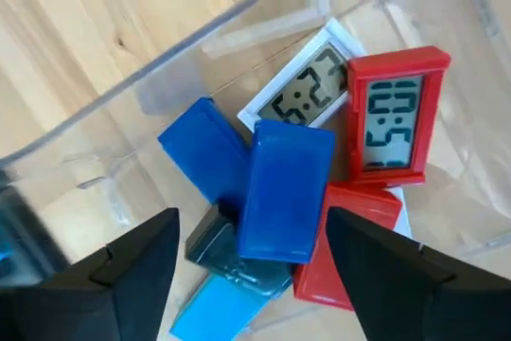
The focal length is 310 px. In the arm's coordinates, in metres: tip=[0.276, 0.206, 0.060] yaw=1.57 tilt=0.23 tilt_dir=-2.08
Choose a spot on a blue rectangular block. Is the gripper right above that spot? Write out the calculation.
Blue rectangular block: pixel (281, 189)
Spot straight below the gripper: (264, 194)
Gap right in the picture ≈ 0.007 m
Gap up in the picture ≈ 0.002 m
Picture right, in the arm's axes = (cos(yaw), sin(yaw)) = (cos(1.57), sin(1.57)) = (0.001, 1.000)
Picture up, in the arm's axes = (-sin(yaw), cos(yaw)) = (-1.000, 0.001)
Move = gap right × picture right + gap up × picture up = 0.007 × (0.001, 1.000) + 0.002 × (-1.000, 0.001) = (-0.002, 0.007) m
New position = tip + move = (0.276, 0.206) + (-0.002, 0.007) = (0.274, 0.213) m
Distance to move = √((-0.002)² + 0.007²) = 0.007 m
Lined up (within 0.02 m)? 0.007 < 0.02, so yes
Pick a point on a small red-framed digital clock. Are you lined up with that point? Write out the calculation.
Small red-framed digital clock: pixel (396, 113)
Spot straight below the gripper: (264, 194)
Gap right in the picture ≈ 0.055 m
Gap up in the picture ≈ 0.036 m
Picture right, in the arm's axes = (cos(yaw), sin(yaw)) = (cos(1.57), sin(1.57)) = (0.001, 1.000)
Picture up, in the arm's axes = (-sin(yaw), cos(yaw)) = (-1.000, 0.001)
Move = gap right × picture right + gap up × picture up = 0.055 × (0.001, 1.000) + 0.036 × (-1.000, 0.001) = (-0.036, 0.055) m
New position = tip + move = (0.276, 0.206) + (-0.036, 0.055) = (0.240, 0.261) m
Distance to move = √((-0.036)² + 0.055²) = 0.066 m
Lined up (within 0.02 m)? 0.066 ≥ 0.02, so no
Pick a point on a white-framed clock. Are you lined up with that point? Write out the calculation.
White-framed clock: pixel (310, 85)
Spot straight below the gripper: (264, 194)
Gap right in the picture ≈ 0.018 m
Gap up in the picture ≈ 0.047 m
Picture right, in the arm's axes = (cos(yaw), sin(yaw)) = (cos(1.57), sin(1.57)) = (0.001, 1.000)
Picture up, in the arm's axes = (-sin(yaw), cos(yaw)) = (-1.000, 0.001)
Move = gap right × picture right + gap up × picture up = 0.018 × (0.001, 1.000) + 0.047 × (-1.000, 0.001) = (-0.047, 0.018) m
New position = tip + move = (0.276, 0.206) + (-0.047, 0.018) = (0.229, 0.224) m
Distance to move = √((-0.047)² + 0.018²) = 0.050 m
Lined up (within 0.02 m)? 0.050 ≥ 0.02, so no
